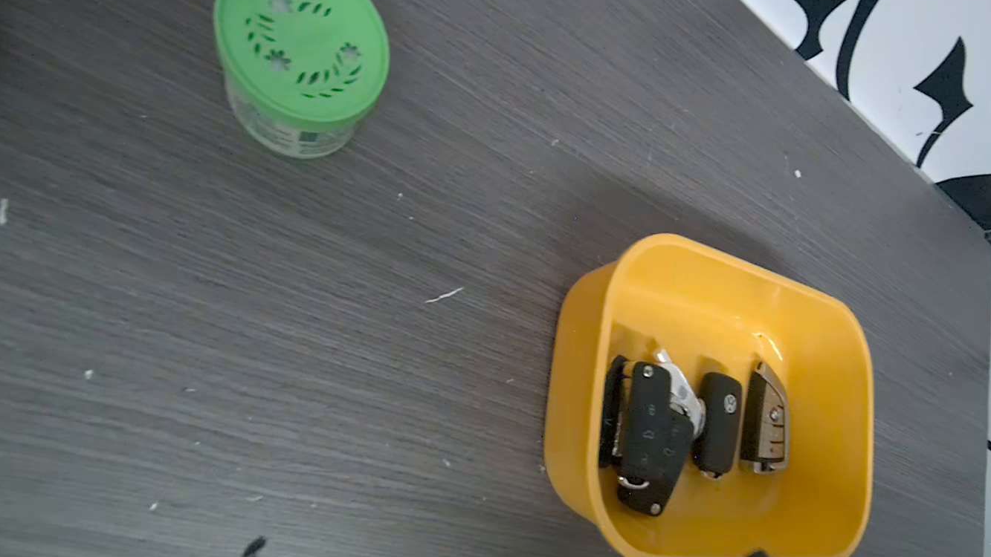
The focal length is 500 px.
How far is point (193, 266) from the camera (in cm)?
22.6
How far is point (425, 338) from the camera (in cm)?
27.4
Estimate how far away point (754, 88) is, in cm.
43.6
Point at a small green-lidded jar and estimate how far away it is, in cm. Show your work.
Position in the image: (300, 31)
Edges: (224, 68), (385, 35)
Apparent span = √((385 − 224)² + (68 − 35)²) = 164 px
Physical span ≈ 6.9 cm
Depth = focal length × physical span ÷ apparent span = 500 × 6.9 ÷ 164 = 21.0 cm
